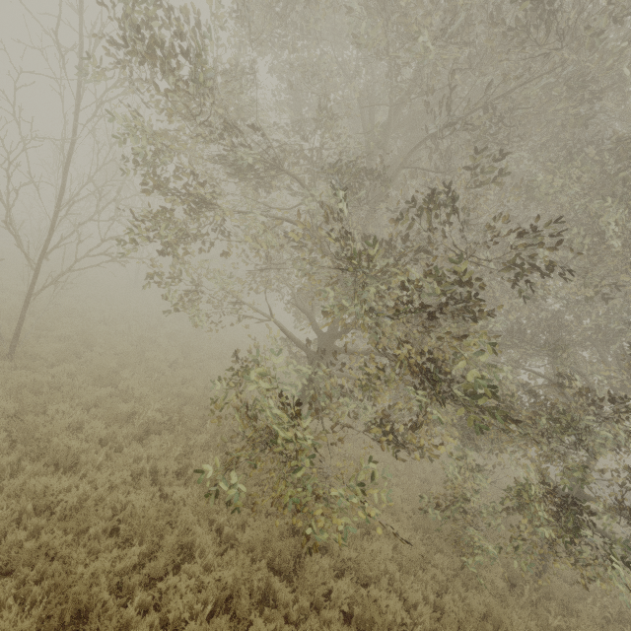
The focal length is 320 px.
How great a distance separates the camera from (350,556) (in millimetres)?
6473

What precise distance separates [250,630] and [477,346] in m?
5.10

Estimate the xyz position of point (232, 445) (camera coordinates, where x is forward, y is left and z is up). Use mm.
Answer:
(8617, 2275, -3541)

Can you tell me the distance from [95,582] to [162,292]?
861 inches

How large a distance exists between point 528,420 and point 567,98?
6257 millimetres

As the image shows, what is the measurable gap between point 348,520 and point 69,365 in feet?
32.7

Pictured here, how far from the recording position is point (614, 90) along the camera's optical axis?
6.36 metres

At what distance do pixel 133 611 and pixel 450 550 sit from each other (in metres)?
7.11

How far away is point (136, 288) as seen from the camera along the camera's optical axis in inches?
898

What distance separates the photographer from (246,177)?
780 cm

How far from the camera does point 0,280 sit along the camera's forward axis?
1434cm

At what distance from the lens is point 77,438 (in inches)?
285

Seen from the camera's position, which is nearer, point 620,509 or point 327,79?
point 620,509

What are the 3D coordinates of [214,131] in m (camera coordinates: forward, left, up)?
(6.24, 2.00, 3.64)

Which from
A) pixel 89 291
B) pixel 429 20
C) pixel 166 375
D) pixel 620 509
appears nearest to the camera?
pixel 620 509

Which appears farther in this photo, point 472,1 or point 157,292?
point 157,292

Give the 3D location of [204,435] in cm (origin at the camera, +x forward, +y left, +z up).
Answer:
(842, 296, -320)

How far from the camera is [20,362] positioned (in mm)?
8820

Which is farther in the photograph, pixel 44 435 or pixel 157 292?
pixel 157 292

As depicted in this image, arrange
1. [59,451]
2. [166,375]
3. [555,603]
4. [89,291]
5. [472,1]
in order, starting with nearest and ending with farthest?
1. [472,1]
2. [59,451]
3. [555,603]
4. [166,375]
5. [89,291]

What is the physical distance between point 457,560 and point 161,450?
7.60m

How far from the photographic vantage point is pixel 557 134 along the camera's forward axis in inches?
293

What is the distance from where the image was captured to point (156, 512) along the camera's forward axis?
19.2 feet
